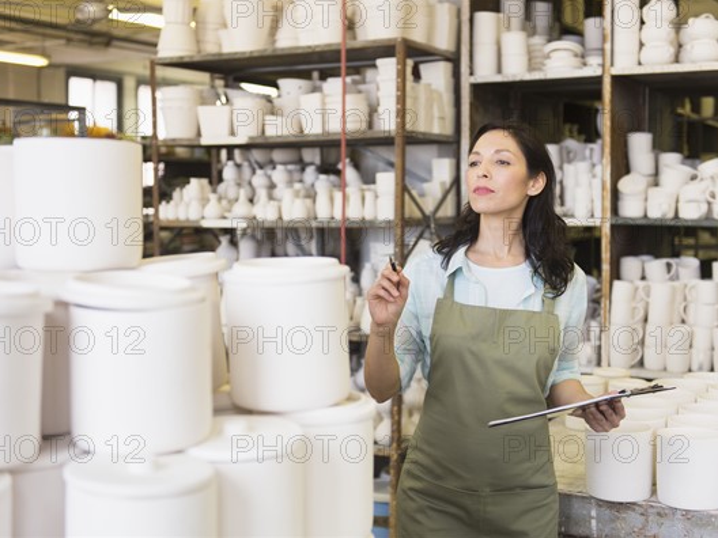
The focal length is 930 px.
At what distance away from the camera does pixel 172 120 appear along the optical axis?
4.51 metres

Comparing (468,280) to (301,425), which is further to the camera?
(468,280)

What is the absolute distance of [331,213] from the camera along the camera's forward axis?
4208 millimetres

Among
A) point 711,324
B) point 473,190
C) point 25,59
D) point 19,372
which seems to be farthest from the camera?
point 25,59

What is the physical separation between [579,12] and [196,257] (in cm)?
383

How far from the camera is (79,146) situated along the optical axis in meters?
1.42

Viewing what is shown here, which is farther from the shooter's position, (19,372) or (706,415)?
(706,415)

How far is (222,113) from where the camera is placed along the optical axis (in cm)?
438

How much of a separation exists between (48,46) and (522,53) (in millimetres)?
8775

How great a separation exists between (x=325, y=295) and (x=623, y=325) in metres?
2.54

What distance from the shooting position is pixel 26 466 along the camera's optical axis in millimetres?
1288

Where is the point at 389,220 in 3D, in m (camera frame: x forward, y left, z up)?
(3.99, -0.13, 0.21)

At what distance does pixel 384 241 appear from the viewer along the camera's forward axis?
4.50 meters

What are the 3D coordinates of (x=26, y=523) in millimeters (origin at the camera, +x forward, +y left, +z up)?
(1295, 462, -354)

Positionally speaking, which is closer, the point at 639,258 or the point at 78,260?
the point at 78,260

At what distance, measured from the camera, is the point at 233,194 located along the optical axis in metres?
4.57

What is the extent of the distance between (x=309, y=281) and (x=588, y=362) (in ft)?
8.46

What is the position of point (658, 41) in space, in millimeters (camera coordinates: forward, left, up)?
(3666, -1184, 900)

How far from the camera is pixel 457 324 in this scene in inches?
87.4

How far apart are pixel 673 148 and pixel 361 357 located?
1889mm

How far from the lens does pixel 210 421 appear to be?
1387mm

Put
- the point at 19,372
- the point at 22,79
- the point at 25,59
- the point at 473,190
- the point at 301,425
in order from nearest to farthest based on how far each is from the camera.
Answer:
the point at 19,372 < the point at 301,425 < the point at 473,190 < the point at 25,59 < the point at 22,79

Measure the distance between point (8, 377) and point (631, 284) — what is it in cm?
300
